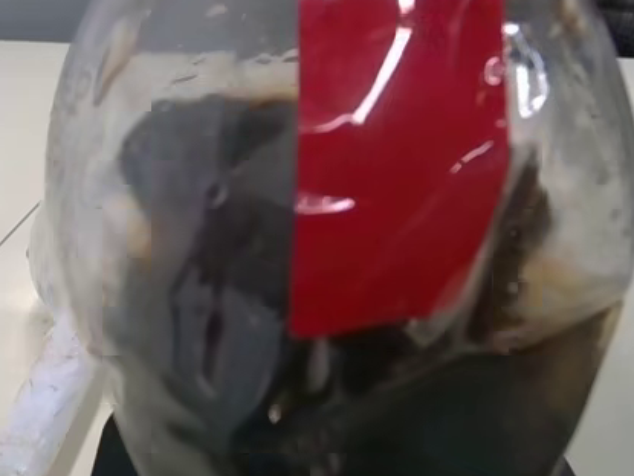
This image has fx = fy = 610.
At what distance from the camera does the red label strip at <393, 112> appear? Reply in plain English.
That's 71 millimeters.
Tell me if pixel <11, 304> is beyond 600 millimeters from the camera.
no
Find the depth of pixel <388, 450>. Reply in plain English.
Somewhere near 70 millimeters.
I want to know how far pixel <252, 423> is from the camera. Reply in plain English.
66 millimeters, roughly.
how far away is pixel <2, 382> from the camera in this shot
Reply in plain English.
I'd say 219 millimeters.
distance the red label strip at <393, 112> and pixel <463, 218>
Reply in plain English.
That's roughly 15 millimeters.
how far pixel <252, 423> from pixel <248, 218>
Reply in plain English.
Estimated: 23 millimeters.
